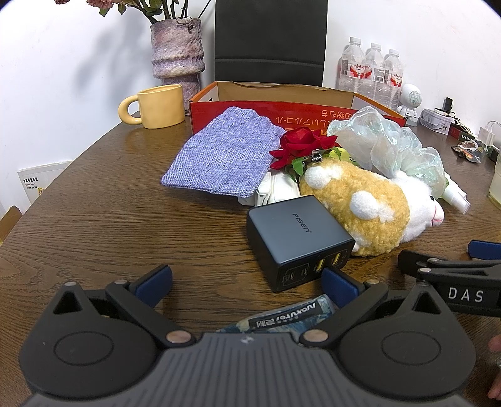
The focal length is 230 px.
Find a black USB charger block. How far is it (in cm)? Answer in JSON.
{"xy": [294, 238], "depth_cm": 14.3}
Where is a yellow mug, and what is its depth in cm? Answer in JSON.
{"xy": [160, 103], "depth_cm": 38.6}
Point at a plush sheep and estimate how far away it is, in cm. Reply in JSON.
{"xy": [383, 212], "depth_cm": 13.8}
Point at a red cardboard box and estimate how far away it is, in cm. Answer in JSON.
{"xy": [291, 106], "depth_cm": 28.5}
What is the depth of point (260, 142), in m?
0.230
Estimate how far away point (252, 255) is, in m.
0.172
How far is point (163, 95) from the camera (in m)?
0.377
